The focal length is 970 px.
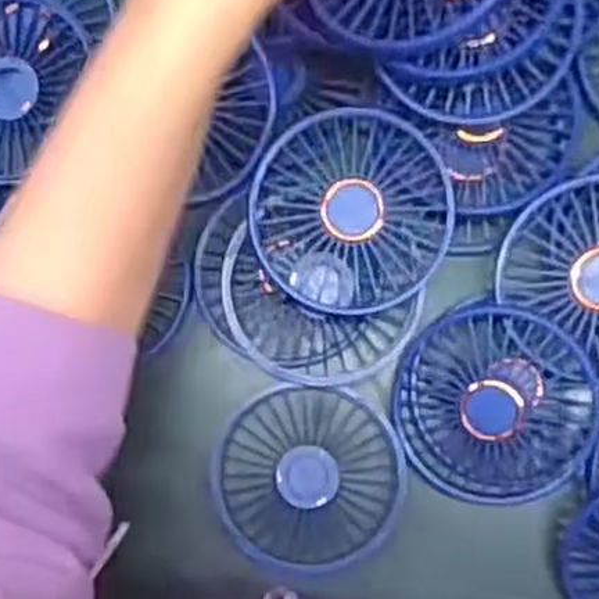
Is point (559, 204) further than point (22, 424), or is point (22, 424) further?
point (559, 204)

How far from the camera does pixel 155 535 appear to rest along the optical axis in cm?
47.3

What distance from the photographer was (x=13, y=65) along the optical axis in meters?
0.46

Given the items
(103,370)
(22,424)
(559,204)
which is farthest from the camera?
(559,204)

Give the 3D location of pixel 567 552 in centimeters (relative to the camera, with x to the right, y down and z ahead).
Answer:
(12.0, 11.4, 43.9)

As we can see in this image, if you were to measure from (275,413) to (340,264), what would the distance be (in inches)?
3.07

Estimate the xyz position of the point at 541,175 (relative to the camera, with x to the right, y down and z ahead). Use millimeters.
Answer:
(105, -53, 445)

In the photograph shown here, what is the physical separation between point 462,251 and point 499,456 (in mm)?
96

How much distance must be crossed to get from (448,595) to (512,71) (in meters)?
0.23

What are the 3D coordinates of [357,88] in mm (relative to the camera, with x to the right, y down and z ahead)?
(25, -95, 457)

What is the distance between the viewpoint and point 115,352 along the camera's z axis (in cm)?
37.6

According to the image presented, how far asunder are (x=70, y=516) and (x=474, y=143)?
0.24 metres

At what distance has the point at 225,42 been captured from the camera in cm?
33.1

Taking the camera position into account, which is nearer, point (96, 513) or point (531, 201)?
point (96, 513)

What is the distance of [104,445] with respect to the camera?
0.38 meters

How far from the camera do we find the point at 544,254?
0.44 m

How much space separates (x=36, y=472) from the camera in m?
0.34

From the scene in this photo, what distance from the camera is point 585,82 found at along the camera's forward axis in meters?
0.45

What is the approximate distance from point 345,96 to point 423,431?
0.16 m

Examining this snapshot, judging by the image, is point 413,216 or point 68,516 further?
point 413,216

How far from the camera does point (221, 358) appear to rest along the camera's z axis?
48.5cm

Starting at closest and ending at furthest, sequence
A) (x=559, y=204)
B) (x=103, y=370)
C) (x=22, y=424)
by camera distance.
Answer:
(x=22, y=424) < (x=103, y=370) < (x=559, y=204)

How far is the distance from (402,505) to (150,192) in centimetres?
19.4
